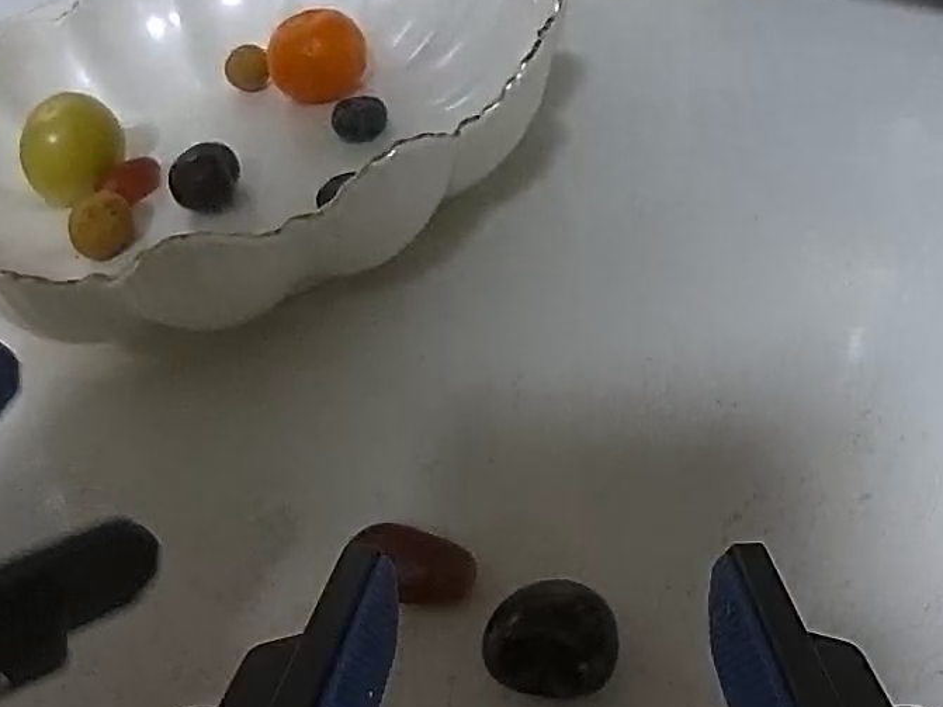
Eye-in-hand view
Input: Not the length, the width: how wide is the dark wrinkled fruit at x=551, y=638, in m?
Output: 0.029 meters
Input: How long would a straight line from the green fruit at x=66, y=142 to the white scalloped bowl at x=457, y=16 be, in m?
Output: 0.173 meters
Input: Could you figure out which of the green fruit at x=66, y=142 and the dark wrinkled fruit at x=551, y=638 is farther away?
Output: The green fruit
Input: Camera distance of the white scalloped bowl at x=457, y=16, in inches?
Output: 14.0 inches
